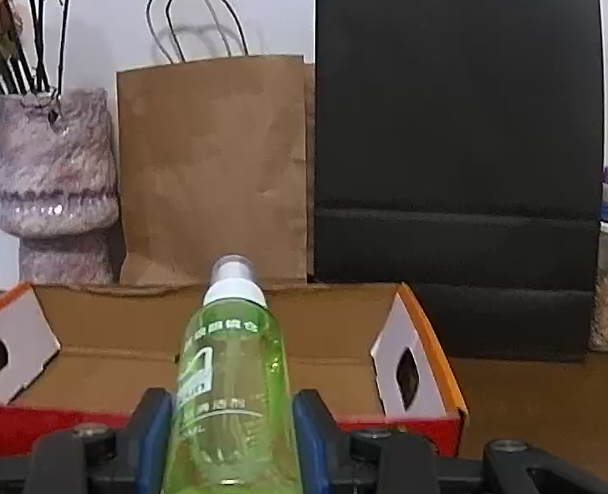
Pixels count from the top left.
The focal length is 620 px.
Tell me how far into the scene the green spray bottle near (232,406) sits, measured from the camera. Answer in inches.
4.7 inches

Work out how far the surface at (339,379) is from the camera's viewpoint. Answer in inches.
19.4 inches

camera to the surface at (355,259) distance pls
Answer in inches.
21.3 inches

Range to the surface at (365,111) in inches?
20.4 inches

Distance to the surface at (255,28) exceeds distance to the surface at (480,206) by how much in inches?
4.4 inches

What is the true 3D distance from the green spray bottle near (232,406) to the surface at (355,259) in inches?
16.7 inches

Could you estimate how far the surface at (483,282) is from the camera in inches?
20.5 inches

